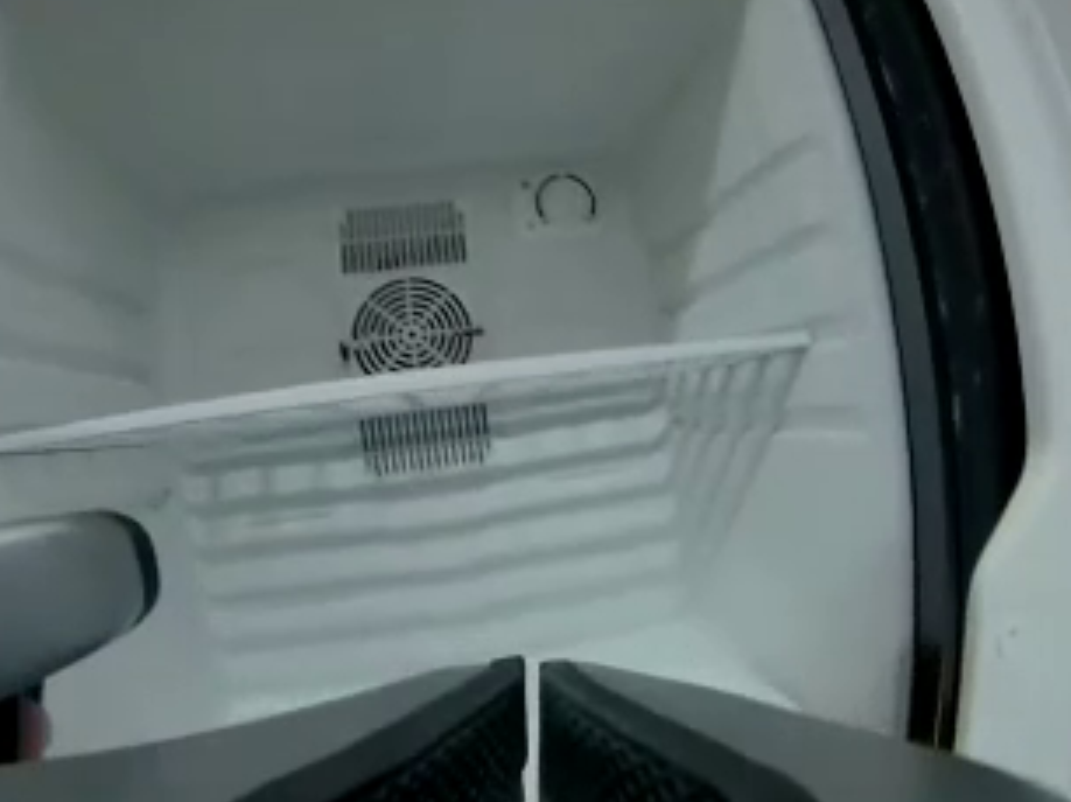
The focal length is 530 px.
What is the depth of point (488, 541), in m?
0.37
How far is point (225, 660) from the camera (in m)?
0.34
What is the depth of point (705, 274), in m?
0.32
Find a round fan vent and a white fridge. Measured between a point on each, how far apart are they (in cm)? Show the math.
Round fan vent: pixel (404, 327), depth ≈ 37.1 cm
White fridge: pixel (421, 162), depth ≈ 37.7 cm
Offset in the image plane ≈ 12.7 cm
Depth offset = 37.7 - 37.1 = 0.6 cm
Total distance = √(offset in the image plane² + depth offset²) = √(12.7² + 0.6²) = 12.7 cm
